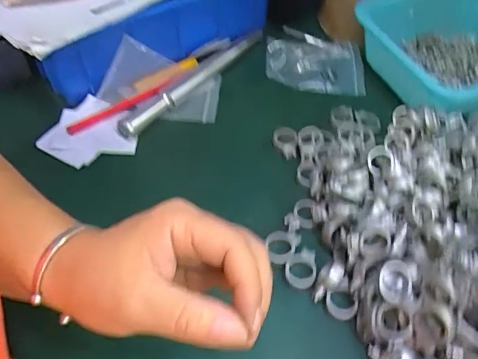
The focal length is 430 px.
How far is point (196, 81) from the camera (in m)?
0.504
